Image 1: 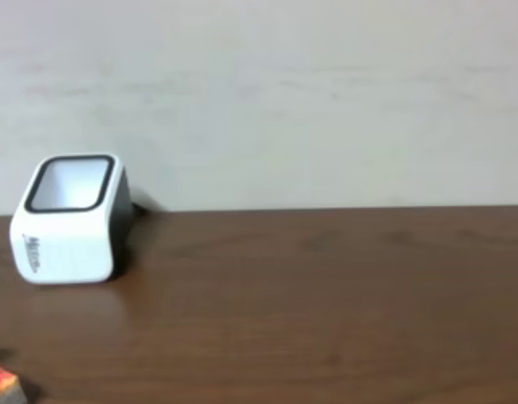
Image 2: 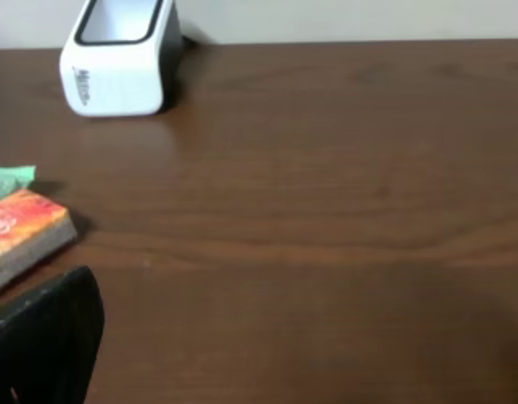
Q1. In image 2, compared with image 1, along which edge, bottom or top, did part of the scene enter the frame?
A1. Bottom.

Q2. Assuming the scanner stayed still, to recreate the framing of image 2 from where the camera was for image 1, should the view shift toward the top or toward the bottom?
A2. Toward the bottom.

